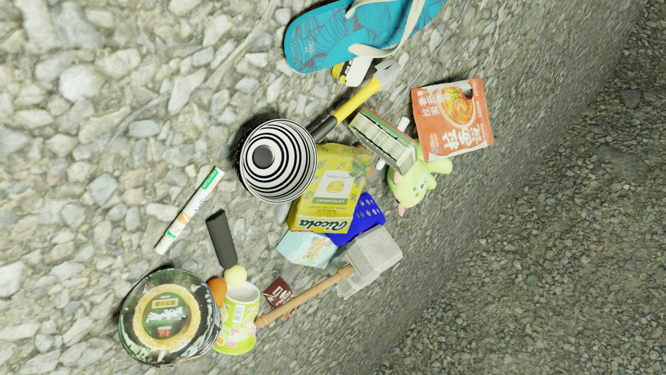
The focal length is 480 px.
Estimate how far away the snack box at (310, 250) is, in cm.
100.6
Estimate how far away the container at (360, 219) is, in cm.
101.8
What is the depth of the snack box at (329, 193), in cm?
88.2
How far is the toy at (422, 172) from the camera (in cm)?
114.8
